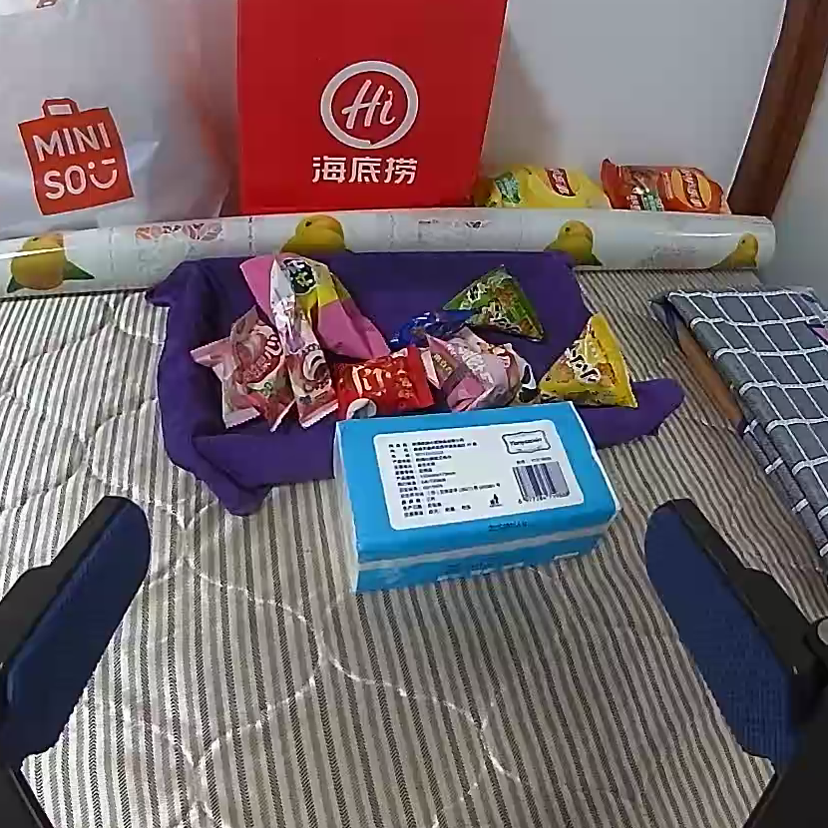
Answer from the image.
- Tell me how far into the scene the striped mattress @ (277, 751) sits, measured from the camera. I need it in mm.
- 257 mm.
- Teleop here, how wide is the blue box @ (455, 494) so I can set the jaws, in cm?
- 9.8 cm.
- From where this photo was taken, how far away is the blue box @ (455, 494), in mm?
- 330 mm.
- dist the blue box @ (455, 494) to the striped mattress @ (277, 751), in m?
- 0.173 m.
